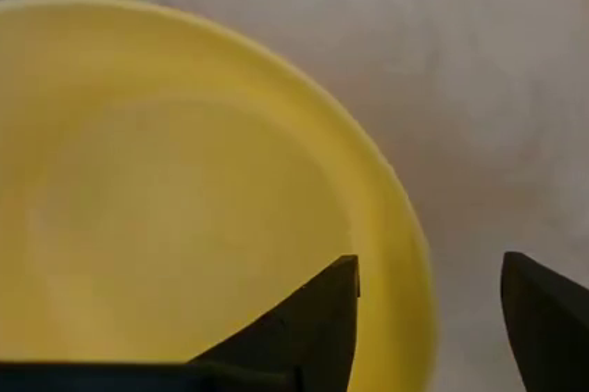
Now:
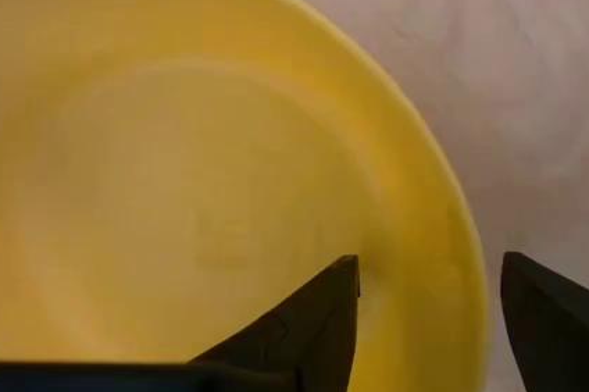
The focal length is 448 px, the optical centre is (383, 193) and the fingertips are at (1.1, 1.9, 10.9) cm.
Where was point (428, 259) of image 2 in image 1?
[400, 262]
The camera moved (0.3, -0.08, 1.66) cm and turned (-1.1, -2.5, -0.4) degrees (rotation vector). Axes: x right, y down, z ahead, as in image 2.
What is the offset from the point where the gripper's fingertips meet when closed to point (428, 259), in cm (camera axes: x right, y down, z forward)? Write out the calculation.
Match in image 1: (400, 262)
Lens distortion: small
Without the rotation = (400, 262) rotated by (1.1, 2.5, 0.4) degrees = (419, 254)
Parallax in x = 419 - 428 = -9 px, too small to triangulate
Depth ~ 10.7 cm
Right of the camera = (x - centre x) * depth / focal length = (428 - 383) * 10.7 / 448 = 1.1 cm
Down from the camera = (y - centre y) * depth / focal length = (259 - 193) * 10.7 / 448 = 1.6 cm
From the fingertips = (right, down, depth) - fingertips = (1.1, 1.6, 10.7) - (1.1, 1.9, 10.9) = (0.0, -0.3, -0.2) cm
Is that point where the fingertips would close? yes
